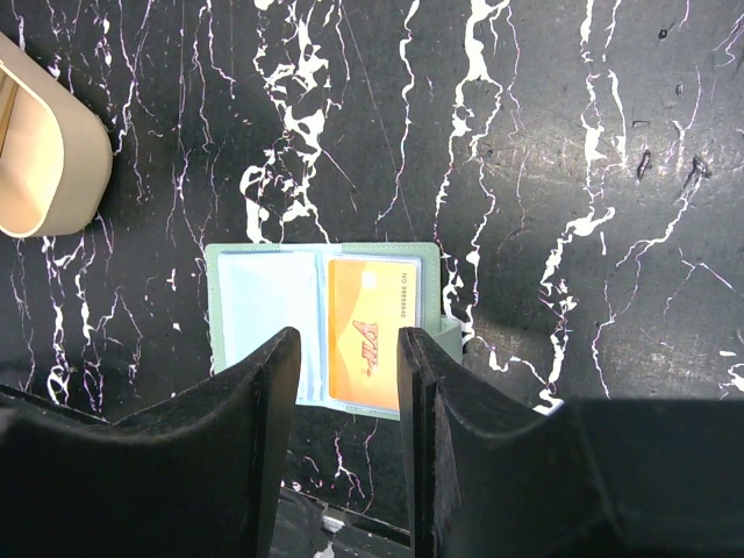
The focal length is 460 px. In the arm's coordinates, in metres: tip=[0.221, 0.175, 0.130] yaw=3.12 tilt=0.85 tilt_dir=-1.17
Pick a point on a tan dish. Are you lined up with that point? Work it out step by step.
Tan dish: pixel (65, 198)
Going straight down, the gripper lands at: (438, 292)
Offset right in the picture ~ -0.260 m
Offset up in the picture ~ 0.053 m
Picture right, in the arm's axes = (cos(yaw), sin(yaw)) = (cos(3.12), sin(3.12)) = (-1.000, 0.022)
Picture up, in the arm's axes = (-sin(yaw), cos(yaw)) = (-0.022, -1.000)
Move = offset right * picture right + offset up * picture up = -0.260 * (-1.000, 0.022) + 0.053 * (-0.022, -1.000) = (0.259, -0.059) m
Goal = tip + move = (0.221, 0.175) + (0.259, -0.059) = (0.480, 0.116) m
Length of the move = sqrt(0.259**2 + (-0.059)**2) = 0.266 m
Lined up (within 0.02 m)? 0.266 >= 0.02, so no
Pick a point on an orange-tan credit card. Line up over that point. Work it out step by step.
Orange-tan credit card: pixel (373, 295)
Going straight down, the gripper lands at: (438, 292)
Offset right in the picture ~ -0.037 m
Offset up in the picture ~ -0.004 m
Picture right, in the arm's axes = (cos(yaw), sin(yaw)) = (cos(3.12), sin(3.12)) = (-1.000, 0.022)
Picture up, in the arm's axes = (-sin(yaw), cos(yaw)) = (-0.022, -1.000)
Move = offset right * picture right + offset up * picture up = -0.037 * (-1.000, 0.022) + (-0.004) * (-0.022, -1.000) = (0.037, 0.003) m
Goal = tip + move = (0.221, 0.175) + (0.037, 0.003) = (0.258, 0.178) m
Length of the move = sqrt(0.037**2 + 0.003**2) = 0.037 m
Already lined up (within 0.02 m)? 0.037 >= 0.02, so no
